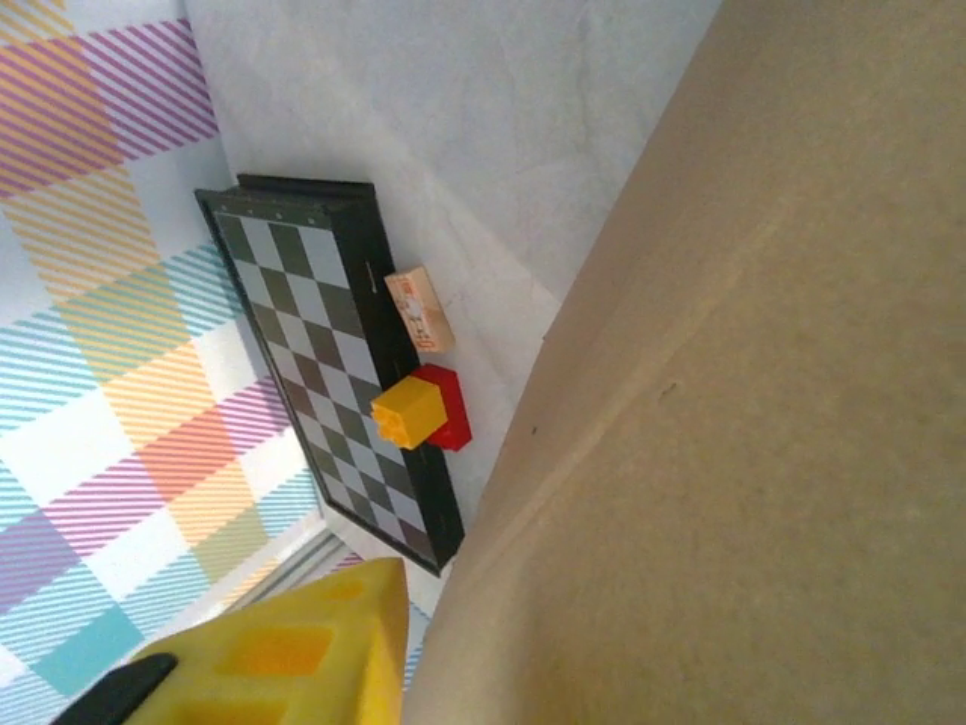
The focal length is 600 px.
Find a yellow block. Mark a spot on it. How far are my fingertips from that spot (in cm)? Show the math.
Where the fingertips would meet: at (485, 588), depth ≈ 9.3 cm
Yellow block: at (408, 411), depth ≈ 40.8 cm
Forward = object depth - fingertip depth = 40.8 - 9.3 = 31.5 cm
Right of the fingertips ≈ -4.8 cm
Down from the fingertips ≈ -0.3 cm
Distance = √(forward² + right² + down²) = √(31.5² + (-4.8)² + (-0.3)²) = 31.9 cm
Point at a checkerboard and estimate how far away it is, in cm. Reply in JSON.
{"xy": [283, 248], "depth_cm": 42.8}
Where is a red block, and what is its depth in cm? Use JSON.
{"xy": [455, 434], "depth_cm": 45.2}
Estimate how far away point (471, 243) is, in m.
0.356
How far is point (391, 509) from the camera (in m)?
0.544
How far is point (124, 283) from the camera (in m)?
0.491
